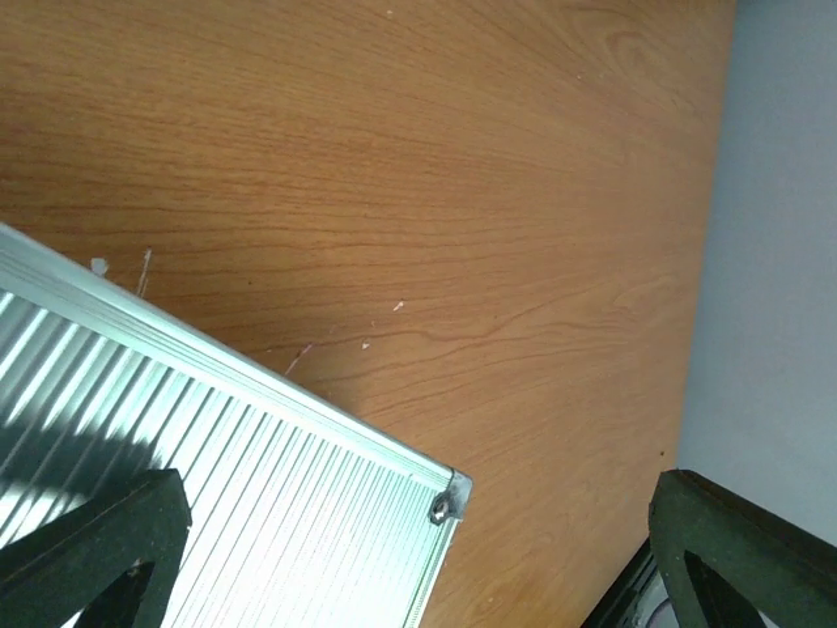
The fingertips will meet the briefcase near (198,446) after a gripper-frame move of 0.045 meters to the left, 0.003 meters up and 0.012 meters forward.
